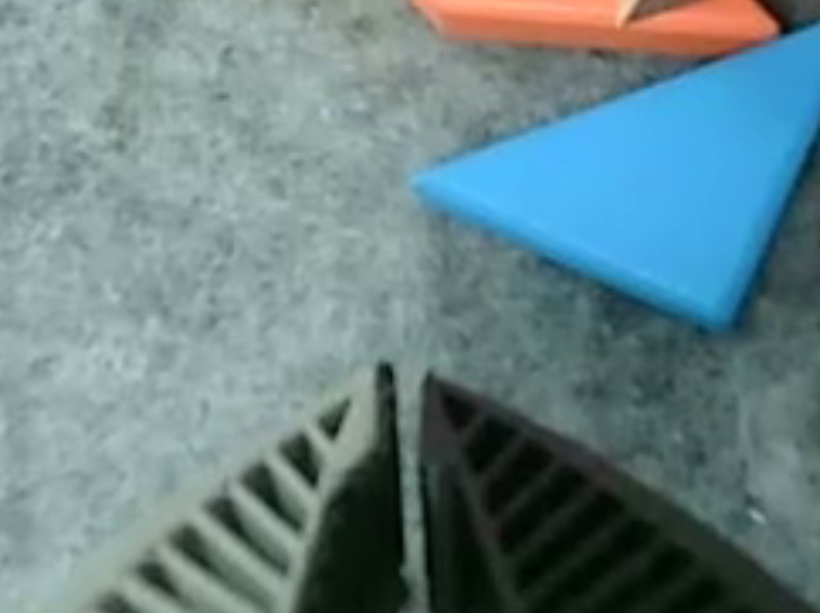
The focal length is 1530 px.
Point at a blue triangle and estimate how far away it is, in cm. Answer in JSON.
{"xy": [662, 174], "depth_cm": 14.8}
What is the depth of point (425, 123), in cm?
16.1
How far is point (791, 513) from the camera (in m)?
0.15
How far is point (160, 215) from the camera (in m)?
0.16
